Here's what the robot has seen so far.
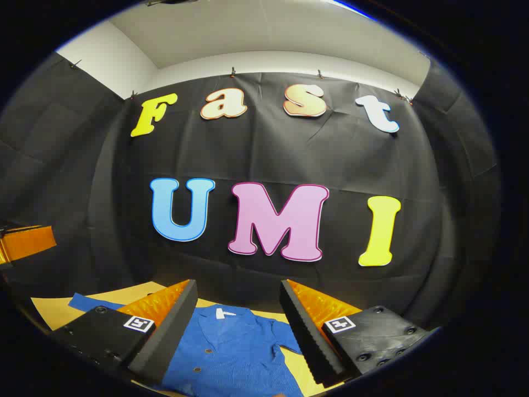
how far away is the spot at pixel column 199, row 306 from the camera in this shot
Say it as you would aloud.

Sixty-one centimetres.

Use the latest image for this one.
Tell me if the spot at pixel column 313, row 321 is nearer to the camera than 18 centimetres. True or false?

True.

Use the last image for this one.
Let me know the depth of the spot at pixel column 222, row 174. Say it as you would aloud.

Sixty-nine centimetres.

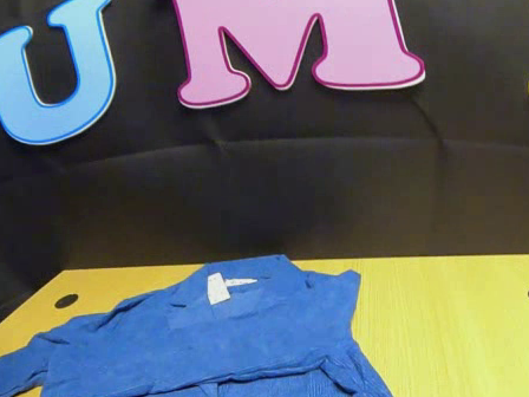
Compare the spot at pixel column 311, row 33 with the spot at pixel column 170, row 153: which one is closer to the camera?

The spot at pixel column 311, row 33.

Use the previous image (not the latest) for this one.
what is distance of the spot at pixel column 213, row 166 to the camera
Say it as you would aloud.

Seventy centimetres.

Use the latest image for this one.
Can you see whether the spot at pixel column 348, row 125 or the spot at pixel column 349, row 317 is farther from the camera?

The spot at pixel column 348, row 125.

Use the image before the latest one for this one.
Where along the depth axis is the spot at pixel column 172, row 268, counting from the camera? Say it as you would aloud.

Sixty-nine centimetres.

